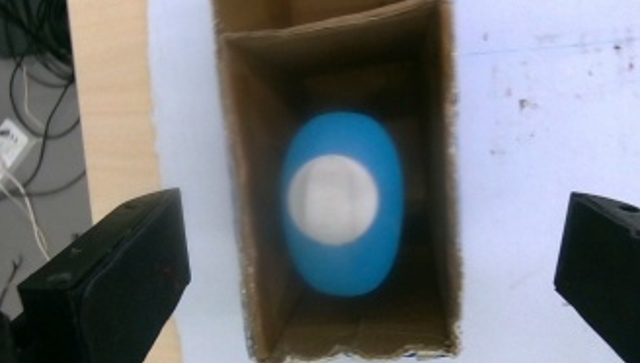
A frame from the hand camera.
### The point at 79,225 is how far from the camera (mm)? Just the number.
1152

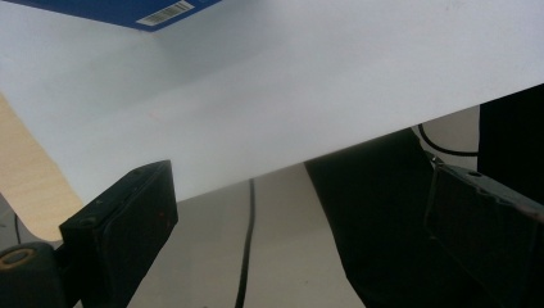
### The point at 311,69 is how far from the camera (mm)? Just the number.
211

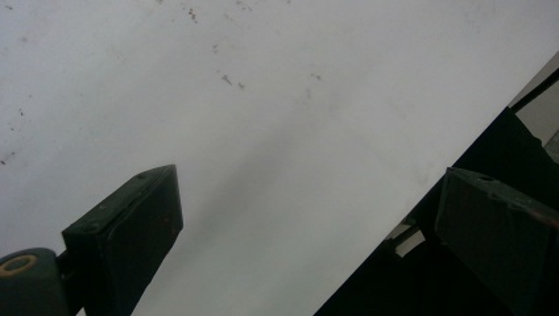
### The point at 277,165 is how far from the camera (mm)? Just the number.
189

